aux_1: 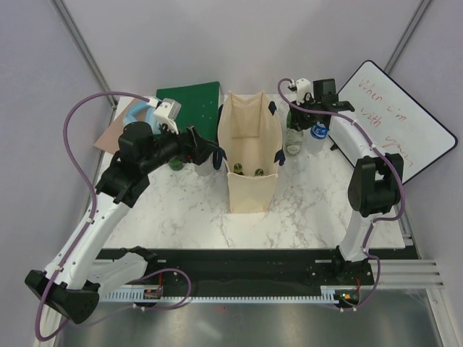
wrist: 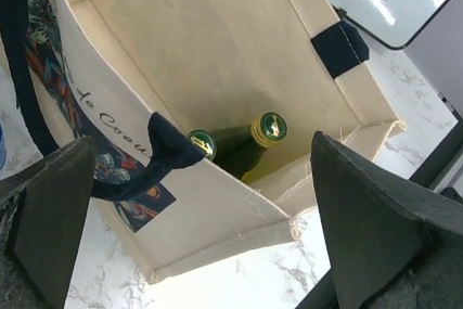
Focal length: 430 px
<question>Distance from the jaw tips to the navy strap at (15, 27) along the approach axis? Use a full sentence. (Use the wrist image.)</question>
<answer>Along the gripper's pointing direction, the navy strap at (15, 27) lies ahead of the fingertips by 15.5 centimetres.</answer>
